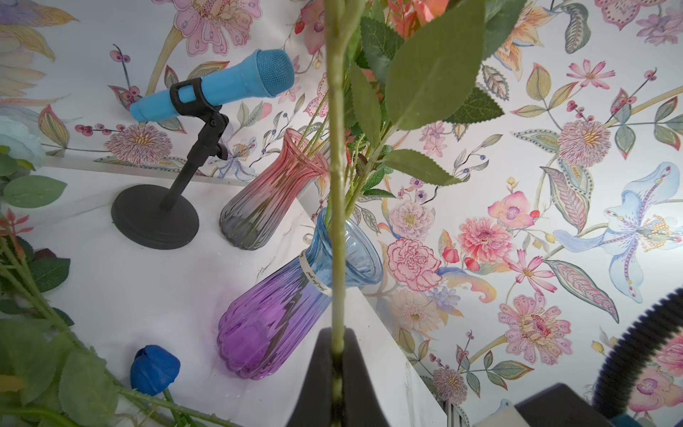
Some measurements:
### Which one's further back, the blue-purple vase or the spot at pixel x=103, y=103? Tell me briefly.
I'd go with the spot at pixel x=103, y=103.

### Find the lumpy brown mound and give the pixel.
This photo doesn't show any lumpy brown mound.

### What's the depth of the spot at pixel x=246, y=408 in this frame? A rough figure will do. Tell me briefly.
About 0.29 m.

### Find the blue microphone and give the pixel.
x=222, y=84

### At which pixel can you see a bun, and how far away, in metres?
I can't spot any bun.

